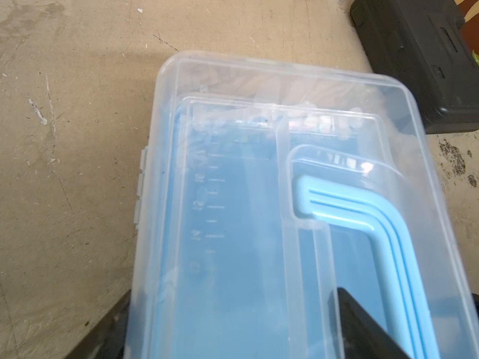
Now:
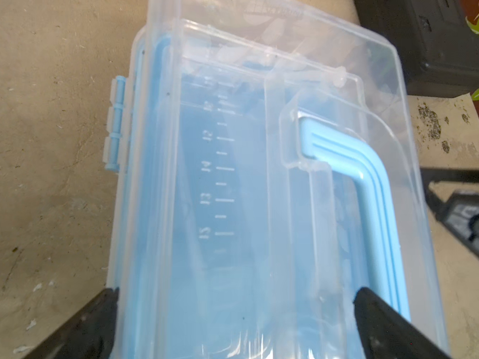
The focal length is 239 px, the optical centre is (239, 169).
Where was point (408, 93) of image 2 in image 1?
[427, 133]
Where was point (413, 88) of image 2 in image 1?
[433, 129]
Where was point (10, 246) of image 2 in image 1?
[83, 320]
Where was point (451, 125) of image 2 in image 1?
[475, 157]
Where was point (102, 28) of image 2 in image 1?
[151, 110]
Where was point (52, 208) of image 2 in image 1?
[116, 280]
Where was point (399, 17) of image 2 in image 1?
[412, 67]
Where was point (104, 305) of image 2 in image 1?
on the gripper
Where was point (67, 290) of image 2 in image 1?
out of view
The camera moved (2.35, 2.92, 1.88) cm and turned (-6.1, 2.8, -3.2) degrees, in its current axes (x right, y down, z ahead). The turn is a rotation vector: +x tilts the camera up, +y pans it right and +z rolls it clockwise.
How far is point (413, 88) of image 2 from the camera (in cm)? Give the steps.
In image 1: (433, 129)
Lens distortion: small, but non-square pixels can throw off triangulation
Estimated depth ≈ 32.9 cm
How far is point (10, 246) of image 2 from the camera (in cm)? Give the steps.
In image 1: (83, 320)
Lens distortion: small, but non-square pixels can throw off triangulation
Estimated depth ≈ 15.3 cm
